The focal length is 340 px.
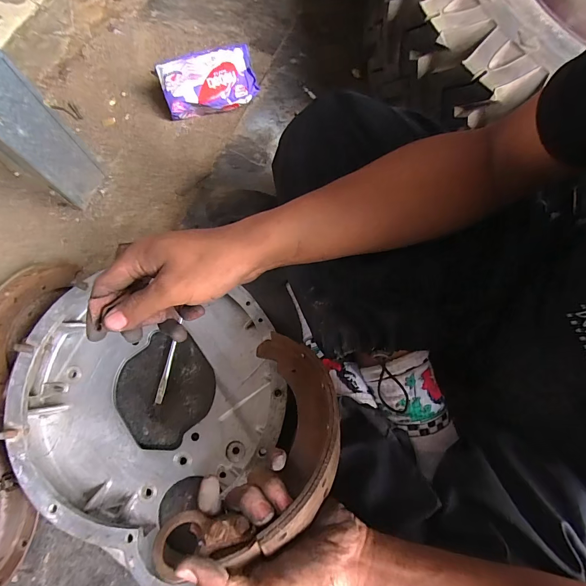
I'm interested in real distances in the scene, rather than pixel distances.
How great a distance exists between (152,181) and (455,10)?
0.498 meters

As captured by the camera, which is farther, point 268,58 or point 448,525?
point 268,58

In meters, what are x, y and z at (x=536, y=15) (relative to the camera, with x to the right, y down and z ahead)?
(0.288, -0.328, 0.401)

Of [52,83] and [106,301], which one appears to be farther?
[52,83]

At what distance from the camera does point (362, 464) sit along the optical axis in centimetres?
33.0

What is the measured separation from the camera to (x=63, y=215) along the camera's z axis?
1.838 feet

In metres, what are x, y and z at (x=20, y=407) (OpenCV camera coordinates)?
(-0.343, 0.144, 0.426)

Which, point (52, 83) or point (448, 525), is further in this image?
point (52, 83)

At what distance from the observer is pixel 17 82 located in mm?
387

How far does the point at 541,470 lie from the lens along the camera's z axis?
1.096 feet

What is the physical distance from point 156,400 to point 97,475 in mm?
119

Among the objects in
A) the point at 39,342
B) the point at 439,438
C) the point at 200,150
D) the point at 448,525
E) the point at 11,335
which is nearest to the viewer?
the point at 448,525

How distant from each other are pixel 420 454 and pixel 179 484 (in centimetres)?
32.0

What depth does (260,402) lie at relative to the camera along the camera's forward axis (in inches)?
18.94

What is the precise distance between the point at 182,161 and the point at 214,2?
37.2cm

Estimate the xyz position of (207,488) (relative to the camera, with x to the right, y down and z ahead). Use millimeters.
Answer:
(-65, 149, 258)

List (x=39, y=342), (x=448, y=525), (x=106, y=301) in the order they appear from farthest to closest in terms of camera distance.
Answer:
(x=39, y=342) > (x=448, y=525) > (x=106, y=301)

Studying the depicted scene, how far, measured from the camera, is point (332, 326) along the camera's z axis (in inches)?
15.17

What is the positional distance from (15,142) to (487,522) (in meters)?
0.656

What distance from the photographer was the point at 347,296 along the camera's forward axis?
1.290ft

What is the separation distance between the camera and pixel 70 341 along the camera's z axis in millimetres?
501

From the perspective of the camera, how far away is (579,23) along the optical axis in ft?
1.587

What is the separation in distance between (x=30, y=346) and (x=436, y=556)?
0.506 metres
